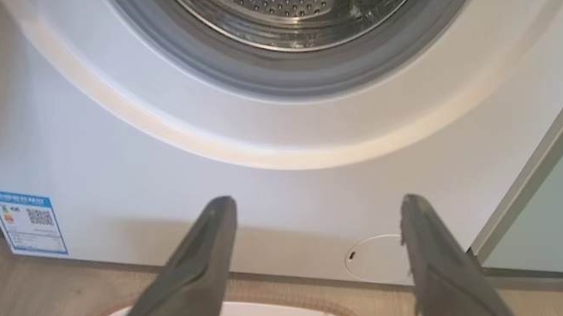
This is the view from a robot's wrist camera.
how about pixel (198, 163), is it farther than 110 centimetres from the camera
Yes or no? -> no
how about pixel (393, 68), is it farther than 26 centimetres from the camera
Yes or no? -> yes
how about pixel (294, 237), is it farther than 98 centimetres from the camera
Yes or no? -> no
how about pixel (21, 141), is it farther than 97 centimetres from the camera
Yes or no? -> no
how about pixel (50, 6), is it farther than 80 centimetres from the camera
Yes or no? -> no
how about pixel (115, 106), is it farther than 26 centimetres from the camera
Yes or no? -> yes
